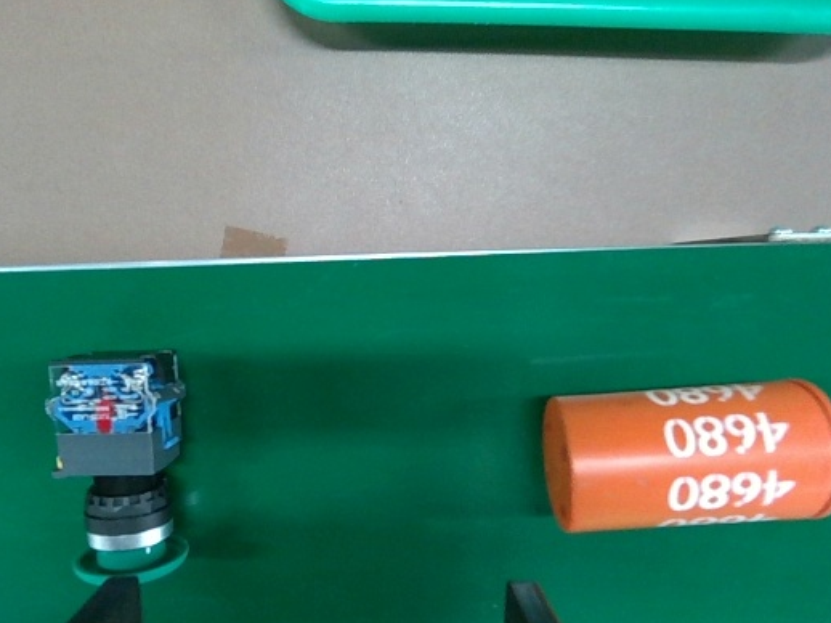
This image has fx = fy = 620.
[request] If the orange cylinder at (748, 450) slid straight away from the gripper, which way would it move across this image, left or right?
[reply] right
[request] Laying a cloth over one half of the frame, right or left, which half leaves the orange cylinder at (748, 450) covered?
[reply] right
